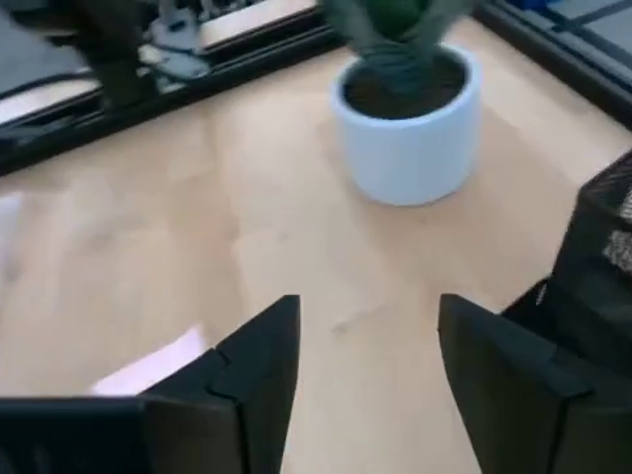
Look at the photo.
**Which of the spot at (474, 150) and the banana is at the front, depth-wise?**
not in frame

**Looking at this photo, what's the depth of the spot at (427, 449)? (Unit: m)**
0.207

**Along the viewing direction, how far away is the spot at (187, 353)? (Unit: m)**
0.268

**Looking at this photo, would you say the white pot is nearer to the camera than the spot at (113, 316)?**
yes

